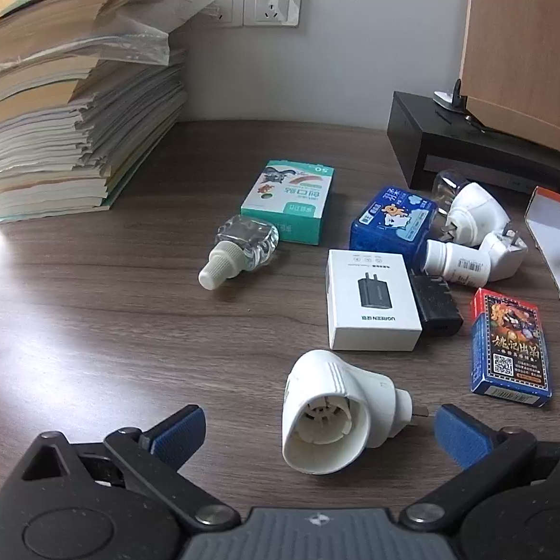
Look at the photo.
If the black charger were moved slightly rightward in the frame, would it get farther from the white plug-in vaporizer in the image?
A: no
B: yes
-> B
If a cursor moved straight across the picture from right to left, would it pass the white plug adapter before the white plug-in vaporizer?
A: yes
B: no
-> A
